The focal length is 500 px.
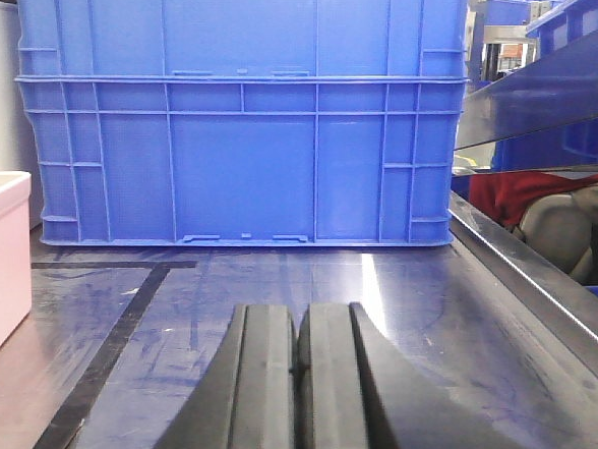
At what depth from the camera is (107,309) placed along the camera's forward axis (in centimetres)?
38.8

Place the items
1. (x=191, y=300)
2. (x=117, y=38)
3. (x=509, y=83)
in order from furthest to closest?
(x=509, y=83)
(x=117, y=38)
(x=191, y=300)

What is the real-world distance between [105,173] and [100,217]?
4.5 cm

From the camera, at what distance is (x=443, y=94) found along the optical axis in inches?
18.61

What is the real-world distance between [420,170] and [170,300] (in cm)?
26.4

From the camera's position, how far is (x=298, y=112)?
18.57 inches

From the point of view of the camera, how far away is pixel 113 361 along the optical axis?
31.8cm

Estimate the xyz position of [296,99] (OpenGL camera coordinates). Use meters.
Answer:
(-0.002, 0.118, -0.469)

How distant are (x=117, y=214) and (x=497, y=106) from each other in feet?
1.448

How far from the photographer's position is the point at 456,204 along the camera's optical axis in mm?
599

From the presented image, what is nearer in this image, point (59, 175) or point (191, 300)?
point (191, 300)

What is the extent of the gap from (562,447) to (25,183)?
0.367 metres

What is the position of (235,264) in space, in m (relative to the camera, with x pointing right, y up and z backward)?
(-0.060, -0.037, -0.472)

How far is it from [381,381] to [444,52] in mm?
445

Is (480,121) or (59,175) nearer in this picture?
(59,175)

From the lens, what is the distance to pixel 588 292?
37.3 cm

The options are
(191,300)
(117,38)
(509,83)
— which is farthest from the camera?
(509,83)

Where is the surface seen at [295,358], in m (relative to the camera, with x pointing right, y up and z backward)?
(-0.001, -0.024, -0.091)

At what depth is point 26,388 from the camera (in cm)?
29.1

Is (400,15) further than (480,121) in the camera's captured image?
No

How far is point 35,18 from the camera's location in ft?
1.475

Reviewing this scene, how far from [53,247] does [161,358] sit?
0.844 feet

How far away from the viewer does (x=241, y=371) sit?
3.38 inches
